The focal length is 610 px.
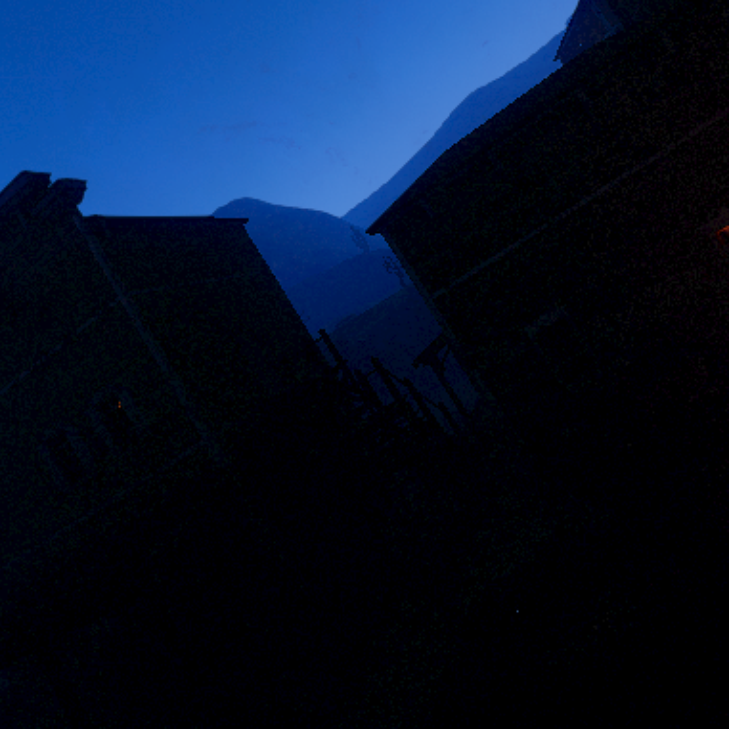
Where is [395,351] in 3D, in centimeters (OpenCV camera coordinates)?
(182, -117, 4048)

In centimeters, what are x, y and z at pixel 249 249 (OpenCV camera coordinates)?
(-418, -421, 2128)

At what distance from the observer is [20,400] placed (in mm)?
15987

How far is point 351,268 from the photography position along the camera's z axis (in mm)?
73080

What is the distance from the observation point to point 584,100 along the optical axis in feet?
40.3

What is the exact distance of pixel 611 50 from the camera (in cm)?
1225

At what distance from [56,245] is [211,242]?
5410 mm

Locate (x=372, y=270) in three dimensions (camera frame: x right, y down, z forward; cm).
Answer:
(61, -1180, 7330)

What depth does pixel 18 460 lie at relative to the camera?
16439mm

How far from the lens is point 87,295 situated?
48.2 ft

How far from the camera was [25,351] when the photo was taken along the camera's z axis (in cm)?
1560

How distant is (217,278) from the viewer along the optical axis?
1838 cm

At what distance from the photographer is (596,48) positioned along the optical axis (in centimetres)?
1326
